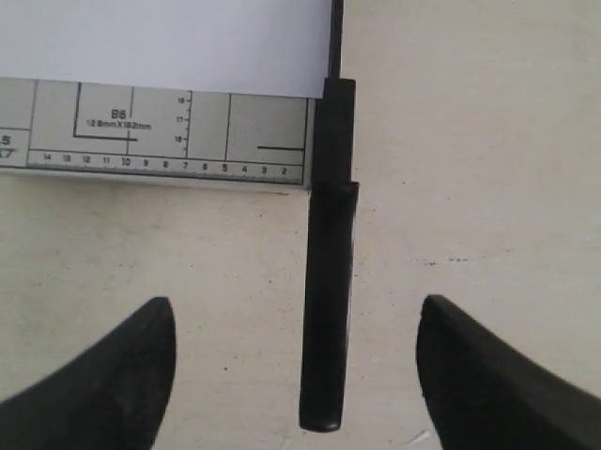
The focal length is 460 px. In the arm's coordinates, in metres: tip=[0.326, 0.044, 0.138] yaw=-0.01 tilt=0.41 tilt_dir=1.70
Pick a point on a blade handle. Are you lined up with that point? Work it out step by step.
Blade handle: at (329, 310)
Going straight down, the gripper lands at: (303, 293)
Error right in the image ~ 0.010 m
Error up in the image ~ -0.006 m
Image right, in the arm's axes = (cos(yaw), sin(yaw)) = (cos(-0.01), sin(-0.01)) = (1.000, -0.010)
Image up, in the arm's axes = (-sin(yaw), cos(yaw)) = (0.010, 1.000)
Move = error right * image right + error up * image up = 0.010 * (1.000, -0.010) + (-0.006) * (0.010, 1.000) = (0.010, -0.006) m
Target = tip + move = (0.326, 0.044) + (0.010, -0.006) = (0.336, 0.038) m
Length of the move = sqrt(0.010**2 + (-0.006)**2) = 0.012 m
Lined up (within 0.02 m)? 0.012 < 0.02, so yes
